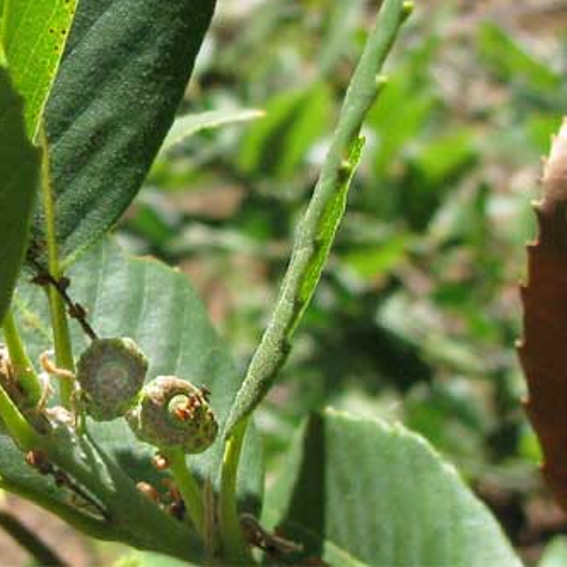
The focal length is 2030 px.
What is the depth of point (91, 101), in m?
0.22
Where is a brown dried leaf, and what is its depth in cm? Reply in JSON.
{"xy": [557, 321], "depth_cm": 22.5}
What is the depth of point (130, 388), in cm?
20.5
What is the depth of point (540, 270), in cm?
22.3
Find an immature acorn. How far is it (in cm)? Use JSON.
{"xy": [175, 415], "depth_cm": 20.5}
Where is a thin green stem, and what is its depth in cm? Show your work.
Position in the image: (55, 272)
Edge pixels: (41, 135), (69, 409)
Apparent size = sqrt((69 - 41)^2 + (409 - 135)^2) = 275 px
Actual size ≈ 2.9 cm
Distance from the camera = focal length * actual size / apparent size = 2030 * 2.9 / 275 = 21.4 cm
